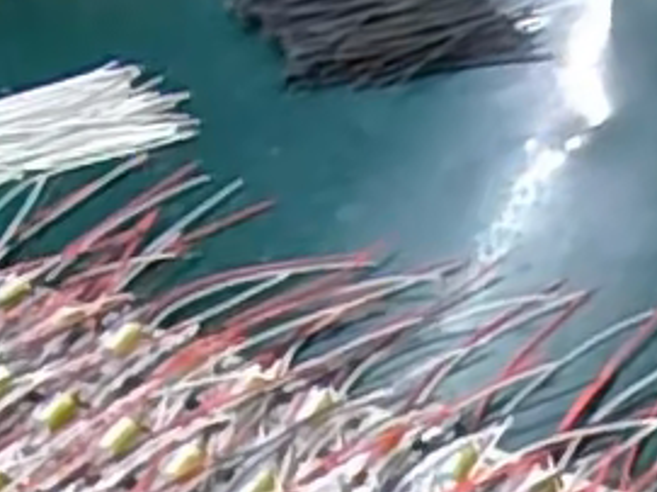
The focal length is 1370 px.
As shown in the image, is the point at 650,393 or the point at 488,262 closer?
the point at 650,393

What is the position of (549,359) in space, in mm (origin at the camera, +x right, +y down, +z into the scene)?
(66, 34, 418)

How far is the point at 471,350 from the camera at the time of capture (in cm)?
42.1

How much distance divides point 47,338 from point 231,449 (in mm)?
75

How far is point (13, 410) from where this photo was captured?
39.6 cm

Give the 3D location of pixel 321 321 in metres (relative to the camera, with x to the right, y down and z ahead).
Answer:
(-0.002, 0.024, 0.432)

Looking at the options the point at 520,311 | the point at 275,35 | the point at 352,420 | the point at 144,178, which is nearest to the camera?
the point at 352,420

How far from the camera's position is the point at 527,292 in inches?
17.38

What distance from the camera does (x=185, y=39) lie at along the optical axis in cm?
56.8

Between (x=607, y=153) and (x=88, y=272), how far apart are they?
192 millimetres

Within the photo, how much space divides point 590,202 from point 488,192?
0.04 meters

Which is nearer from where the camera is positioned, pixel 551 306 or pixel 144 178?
pixel 551 306

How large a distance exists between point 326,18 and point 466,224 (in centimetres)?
13.1

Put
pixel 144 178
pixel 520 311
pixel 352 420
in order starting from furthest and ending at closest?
pixel 144 178 → pixel 520 311 → pixel 352 420

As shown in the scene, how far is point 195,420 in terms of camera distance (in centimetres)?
39.0

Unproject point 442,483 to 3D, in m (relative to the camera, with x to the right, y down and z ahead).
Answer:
(0.031, 0.064, 0.374)

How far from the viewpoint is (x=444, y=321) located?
1.417 feet

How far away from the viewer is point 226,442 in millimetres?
387

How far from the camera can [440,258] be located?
0.46 meters

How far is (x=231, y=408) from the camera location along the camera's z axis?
15.51 inches

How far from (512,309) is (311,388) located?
0.244 ft

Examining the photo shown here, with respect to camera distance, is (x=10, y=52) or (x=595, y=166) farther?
(x=10, y=52)

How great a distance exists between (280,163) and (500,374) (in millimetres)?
132
